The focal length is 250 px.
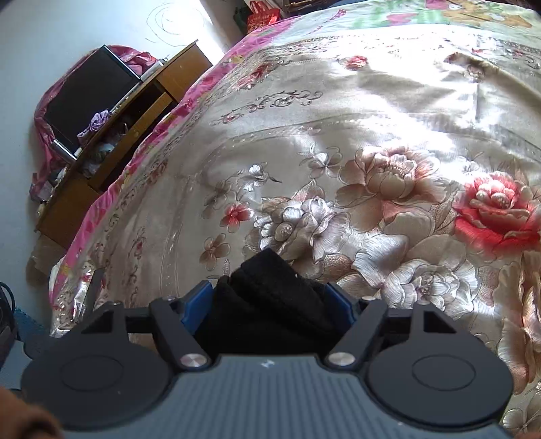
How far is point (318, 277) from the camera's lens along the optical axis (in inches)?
8.03

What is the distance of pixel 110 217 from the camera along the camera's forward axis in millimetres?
572

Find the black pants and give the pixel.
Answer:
(270, 304)

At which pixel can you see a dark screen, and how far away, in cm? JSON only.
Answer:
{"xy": [88, 94], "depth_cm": 108.0}

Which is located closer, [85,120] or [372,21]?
[372,21]

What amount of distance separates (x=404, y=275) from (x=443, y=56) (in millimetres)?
355

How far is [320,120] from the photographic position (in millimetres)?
317

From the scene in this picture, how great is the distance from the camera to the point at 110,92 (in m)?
1.167

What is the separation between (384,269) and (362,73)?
0.324 meters

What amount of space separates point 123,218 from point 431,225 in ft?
1.851

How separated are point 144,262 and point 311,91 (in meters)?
0.382

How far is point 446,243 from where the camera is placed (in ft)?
0.527

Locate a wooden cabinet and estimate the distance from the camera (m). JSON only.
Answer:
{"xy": [112, 142], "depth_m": 1.089}

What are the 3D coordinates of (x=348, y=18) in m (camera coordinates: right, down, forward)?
(0.251, -0.642, 0.548)

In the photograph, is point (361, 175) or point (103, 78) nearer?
point (361, 175)

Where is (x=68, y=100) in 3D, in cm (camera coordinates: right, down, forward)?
(-118.5, -75.1, 100.6)

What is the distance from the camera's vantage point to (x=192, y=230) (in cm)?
31.7

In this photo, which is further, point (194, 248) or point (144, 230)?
point (144, 230)

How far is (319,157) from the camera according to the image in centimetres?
28.1

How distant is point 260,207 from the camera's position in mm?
279

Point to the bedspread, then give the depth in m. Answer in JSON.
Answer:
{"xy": [372, 152], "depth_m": 0.245}
